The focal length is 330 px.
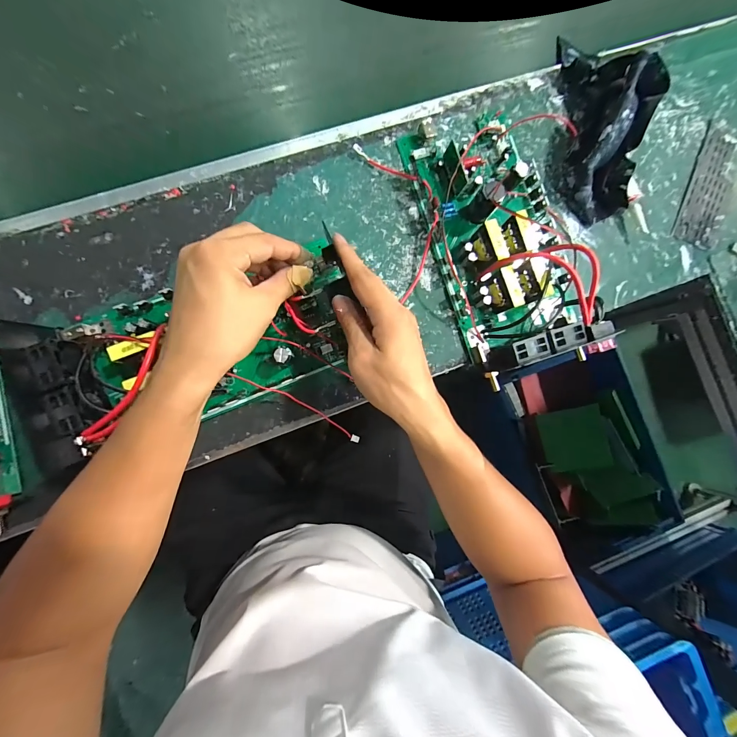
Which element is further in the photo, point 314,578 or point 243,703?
point 314,578

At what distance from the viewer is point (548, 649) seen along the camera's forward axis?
0.24 metres

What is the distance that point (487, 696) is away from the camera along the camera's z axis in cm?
21.5

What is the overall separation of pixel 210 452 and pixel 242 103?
381 mm

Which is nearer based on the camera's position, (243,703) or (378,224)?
(243,703)

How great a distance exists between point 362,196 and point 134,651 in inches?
53.65

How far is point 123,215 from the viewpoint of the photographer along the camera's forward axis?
1.087ft

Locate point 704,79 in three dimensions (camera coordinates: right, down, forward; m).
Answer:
(0.406, -0.349, 0.396)

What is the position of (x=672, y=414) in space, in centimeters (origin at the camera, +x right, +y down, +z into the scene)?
(109.8, 16.7, 118.4)

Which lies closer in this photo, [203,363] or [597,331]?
[203,363]

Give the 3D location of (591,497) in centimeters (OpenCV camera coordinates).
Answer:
(62.4, 36.1, 91.8)

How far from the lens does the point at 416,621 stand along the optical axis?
11.20 inches

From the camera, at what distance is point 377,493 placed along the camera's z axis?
493mm

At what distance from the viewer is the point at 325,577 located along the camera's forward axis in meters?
0.34

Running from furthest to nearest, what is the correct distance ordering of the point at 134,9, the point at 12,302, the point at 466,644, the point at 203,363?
the point at 134,9 > the point at 12,302 > the point at 466,644 > the point at 203,363

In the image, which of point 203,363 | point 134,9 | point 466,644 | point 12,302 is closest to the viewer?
point 203,363

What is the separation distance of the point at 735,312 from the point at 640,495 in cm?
67.8

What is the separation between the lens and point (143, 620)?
98.6cm

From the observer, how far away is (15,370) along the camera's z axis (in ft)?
0.86

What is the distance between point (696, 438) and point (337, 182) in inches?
57.56

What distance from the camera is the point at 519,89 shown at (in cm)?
37.5

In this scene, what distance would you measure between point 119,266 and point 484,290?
0.37m

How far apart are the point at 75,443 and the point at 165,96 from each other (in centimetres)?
35.3
